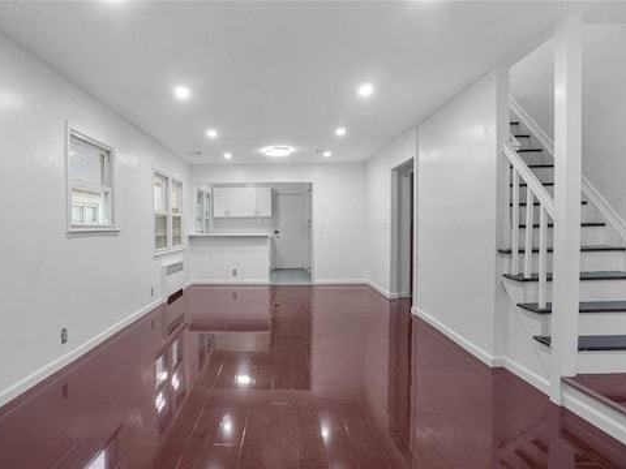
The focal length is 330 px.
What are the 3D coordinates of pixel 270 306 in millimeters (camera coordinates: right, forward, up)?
(-669, 4916, -1097)

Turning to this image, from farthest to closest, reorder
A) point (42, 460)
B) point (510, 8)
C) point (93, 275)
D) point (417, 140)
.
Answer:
1. point (417, 140)
2. point (93, 275)
3. point (510, 8)
4. point (42, 460)

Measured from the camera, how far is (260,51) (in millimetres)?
2411

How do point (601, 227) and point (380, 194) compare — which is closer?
point (601, 227)

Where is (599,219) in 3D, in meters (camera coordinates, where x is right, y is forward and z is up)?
(2.52, 3.24, 0.13)

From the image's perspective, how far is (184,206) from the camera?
6234 millimetres

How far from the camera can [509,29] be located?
93.0 inches

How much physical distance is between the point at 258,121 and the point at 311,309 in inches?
107

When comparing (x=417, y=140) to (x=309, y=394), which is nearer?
(x=309, y=394)

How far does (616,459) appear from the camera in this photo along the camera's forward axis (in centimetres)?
182

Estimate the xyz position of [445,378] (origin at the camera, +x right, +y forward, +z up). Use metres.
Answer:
(1.02, 2.73, -1.14)

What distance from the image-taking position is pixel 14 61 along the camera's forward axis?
2.08 metres

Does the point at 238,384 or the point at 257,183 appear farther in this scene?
the point at 257,183

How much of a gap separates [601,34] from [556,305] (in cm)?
248

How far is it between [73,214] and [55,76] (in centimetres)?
124

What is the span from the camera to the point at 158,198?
527 centimetres

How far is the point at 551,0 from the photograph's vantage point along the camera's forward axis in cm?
211

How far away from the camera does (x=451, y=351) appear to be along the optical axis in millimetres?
3311

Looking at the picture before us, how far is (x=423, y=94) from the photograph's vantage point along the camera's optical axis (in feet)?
11.2

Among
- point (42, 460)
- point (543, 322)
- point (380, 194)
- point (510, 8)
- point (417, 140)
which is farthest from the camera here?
point (380, 194)

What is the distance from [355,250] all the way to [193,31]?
5.36 metres

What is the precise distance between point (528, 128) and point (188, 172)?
5.57m

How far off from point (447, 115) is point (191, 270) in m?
5.28
